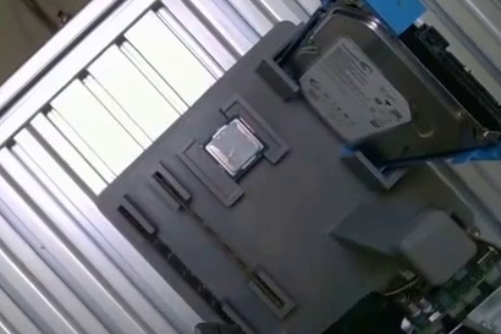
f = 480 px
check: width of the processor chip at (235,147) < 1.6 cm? No
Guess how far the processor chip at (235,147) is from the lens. Depth: 36 cm.
